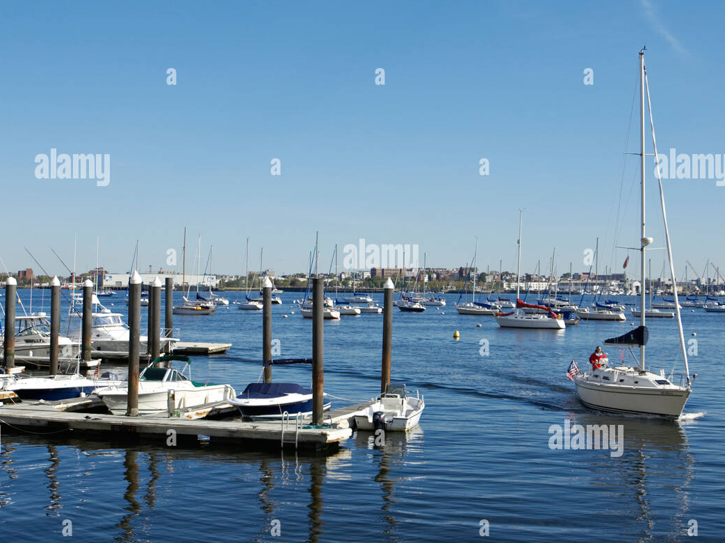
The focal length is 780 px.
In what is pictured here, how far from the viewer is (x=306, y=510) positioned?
17.1 m

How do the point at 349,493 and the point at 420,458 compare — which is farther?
the point at 420,458

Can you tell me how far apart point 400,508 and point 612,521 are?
460cm

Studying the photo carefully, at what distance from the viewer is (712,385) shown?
42416 mm

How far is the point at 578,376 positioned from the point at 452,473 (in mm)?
14308

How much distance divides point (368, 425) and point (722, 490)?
37.1 feet

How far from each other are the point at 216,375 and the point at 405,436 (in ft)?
64.9

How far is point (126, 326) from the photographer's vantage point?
57.0 metres

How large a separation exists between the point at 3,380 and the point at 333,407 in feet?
39.7

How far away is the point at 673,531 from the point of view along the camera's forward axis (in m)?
15.9

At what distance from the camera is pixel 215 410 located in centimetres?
2713

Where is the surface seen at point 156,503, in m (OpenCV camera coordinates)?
(-4.70, 5.28, 17.73)

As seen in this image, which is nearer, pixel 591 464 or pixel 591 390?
pixel 591 464

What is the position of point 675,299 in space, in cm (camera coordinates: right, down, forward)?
(1277, 115, 3142)

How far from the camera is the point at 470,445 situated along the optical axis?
2480 centimetres

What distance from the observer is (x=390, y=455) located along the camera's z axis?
23.0m

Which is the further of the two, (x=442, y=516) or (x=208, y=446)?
(x=208, y=446)

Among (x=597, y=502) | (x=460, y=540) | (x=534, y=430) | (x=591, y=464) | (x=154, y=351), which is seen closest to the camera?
(x=460, y=540)

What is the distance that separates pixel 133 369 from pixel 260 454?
17.8ft

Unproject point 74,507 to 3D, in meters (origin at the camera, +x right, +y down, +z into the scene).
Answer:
(-6.37, 5.23, 17.30)

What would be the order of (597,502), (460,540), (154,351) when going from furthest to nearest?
(154,351) → (597,502) → (460,540)

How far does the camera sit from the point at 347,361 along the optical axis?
52.2m

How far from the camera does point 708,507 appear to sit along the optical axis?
58.0ft
